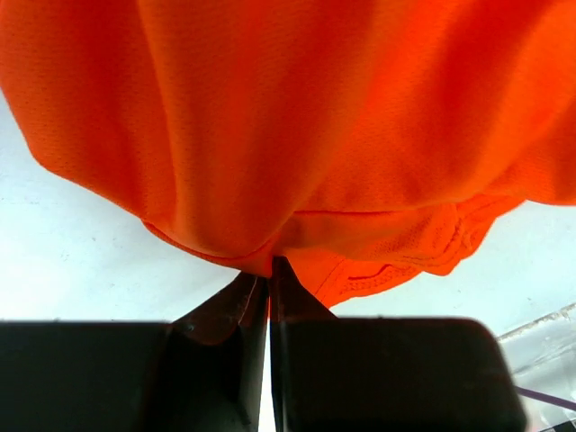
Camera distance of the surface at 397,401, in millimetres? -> Somewhere near 29 mm.
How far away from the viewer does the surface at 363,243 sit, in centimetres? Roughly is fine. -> Looks like 14 cm.
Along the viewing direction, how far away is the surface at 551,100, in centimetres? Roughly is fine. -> The depth is 9 cm.
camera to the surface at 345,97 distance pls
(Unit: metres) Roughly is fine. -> Somewhere near 0.08 m.
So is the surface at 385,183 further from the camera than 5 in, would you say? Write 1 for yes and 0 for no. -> 0
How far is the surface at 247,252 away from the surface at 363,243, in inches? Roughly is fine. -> 2 in
